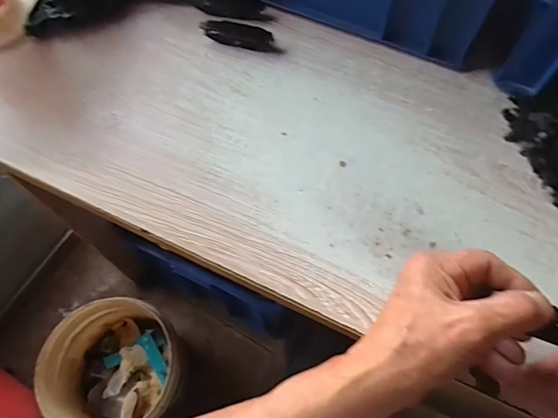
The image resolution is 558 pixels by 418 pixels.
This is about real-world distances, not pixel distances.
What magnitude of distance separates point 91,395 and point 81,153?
2.340 ft

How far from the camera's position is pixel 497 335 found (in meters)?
0.242

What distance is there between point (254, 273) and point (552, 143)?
294 millimetres

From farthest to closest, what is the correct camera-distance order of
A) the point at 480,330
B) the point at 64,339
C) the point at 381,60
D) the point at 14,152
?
the point at 64,339
the point at 381,60
the point at 14,152
the point at 480,330

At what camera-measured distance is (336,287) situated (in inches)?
13.74

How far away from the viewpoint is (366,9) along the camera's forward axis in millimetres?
435

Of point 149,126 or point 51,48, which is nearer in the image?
point 149,126

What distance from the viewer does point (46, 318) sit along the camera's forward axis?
42.43 inches

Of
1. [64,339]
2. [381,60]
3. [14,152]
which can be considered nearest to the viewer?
[14,152]

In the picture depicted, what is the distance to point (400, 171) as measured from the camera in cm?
39.7

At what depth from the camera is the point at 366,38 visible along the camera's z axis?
46.1 centimetres

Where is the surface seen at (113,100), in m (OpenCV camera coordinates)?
(-0.172, -0.113, 0.437)

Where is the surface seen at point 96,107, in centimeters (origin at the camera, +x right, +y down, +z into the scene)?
(-18.7, -10.4, 43.1)

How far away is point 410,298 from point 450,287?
0.087ft

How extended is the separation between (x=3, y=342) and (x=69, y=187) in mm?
887

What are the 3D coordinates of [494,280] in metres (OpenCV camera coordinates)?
(0.145, 0.048, 0.283)

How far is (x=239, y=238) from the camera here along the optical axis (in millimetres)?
369

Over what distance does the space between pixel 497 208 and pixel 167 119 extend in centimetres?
32.3

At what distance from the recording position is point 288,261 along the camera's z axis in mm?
358

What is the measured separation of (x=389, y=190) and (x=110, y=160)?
0.265 meters

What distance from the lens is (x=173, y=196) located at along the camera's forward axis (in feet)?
1.270

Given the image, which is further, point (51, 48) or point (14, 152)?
point (51, 48)

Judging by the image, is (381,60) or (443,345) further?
(381,60)
